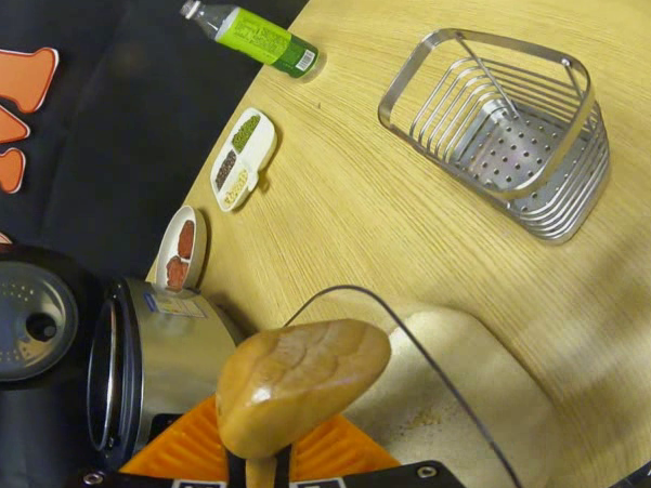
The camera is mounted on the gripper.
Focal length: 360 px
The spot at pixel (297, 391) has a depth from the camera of 8 centimetres.
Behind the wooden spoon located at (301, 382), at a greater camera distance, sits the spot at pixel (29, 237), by 51 centimetres.
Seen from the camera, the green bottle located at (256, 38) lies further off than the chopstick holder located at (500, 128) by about 13 centimetres.
